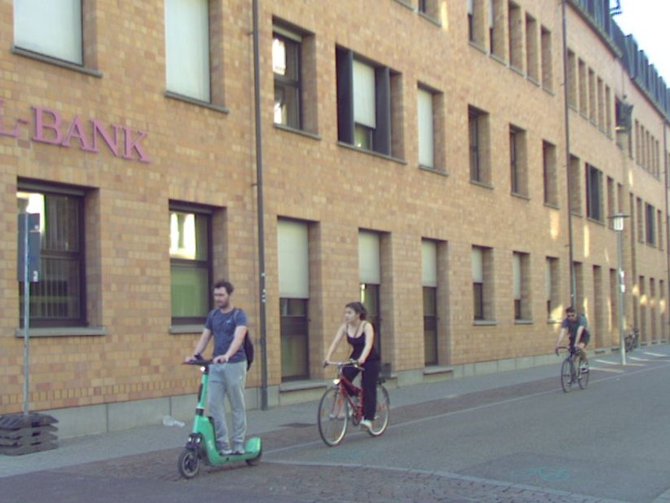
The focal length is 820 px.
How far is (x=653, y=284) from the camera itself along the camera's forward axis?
4684 cm

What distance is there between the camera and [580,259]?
1249 inches

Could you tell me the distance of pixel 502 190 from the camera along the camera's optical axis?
2523 centimetres

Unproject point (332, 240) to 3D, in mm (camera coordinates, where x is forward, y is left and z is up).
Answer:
(17093, 89, 212)

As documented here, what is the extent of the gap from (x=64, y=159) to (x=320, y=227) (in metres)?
6.73

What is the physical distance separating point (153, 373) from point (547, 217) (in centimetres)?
1897

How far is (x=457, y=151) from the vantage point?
2283 cm

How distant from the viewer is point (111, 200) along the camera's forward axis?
39.1 ft

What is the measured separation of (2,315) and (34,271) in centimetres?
80

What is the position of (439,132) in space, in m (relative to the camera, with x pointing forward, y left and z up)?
(22.30, -2.62, 2.98)

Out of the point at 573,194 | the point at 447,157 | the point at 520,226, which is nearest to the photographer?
the point at 447,157

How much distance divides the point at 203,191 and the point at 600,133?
25.7m

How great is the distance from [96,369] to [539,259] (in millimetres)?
19033

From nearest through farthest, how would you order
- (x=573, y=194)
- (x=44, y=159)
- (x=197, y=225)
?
1. (x=44, y=159)
2. (x=197, y=225)
3. (x=573, y=194)

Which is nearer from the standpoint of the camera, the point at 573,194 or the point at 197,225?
the point at 197,225

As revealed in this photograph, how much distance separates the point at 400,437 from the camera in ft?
35.2

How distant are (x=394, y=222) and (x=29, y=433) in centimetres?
1152

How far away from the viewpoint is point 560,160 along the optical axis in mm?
30188

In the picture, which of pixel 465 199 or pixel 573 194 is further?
pixel 573 194

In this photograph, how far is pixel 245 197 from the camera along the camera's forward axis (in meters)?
14.8

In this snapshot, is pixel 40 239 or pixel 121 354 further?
pixel 121 354

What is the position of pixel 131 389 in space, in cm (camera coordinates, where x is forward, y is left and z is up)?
(1194, 304, -203)

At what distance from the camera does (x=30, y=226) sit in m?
9.90
